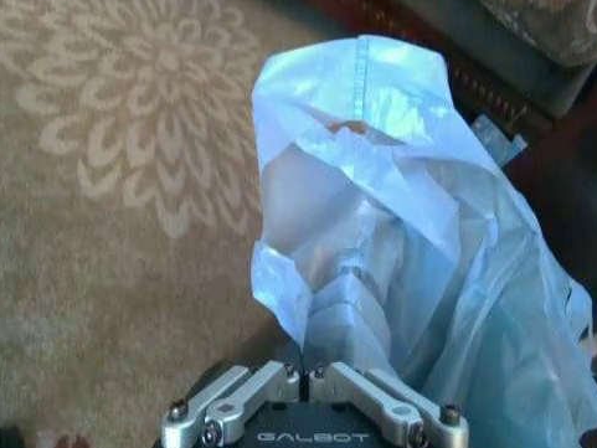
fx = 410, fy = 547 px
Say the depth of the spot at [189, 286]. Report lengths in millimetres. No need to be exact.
463 millimetres

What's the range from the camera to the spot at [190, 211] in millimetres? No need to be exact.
505 millimetres

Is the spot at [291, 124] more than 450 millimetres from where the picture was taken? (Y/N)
N

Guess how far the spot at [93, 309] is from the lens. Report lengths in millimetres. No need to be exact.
388 millimetres

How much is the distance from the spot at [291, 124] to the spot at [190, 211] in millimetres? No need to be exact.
273 millimetres

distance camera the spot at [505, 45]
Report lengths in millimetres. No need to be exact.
967 millimetres

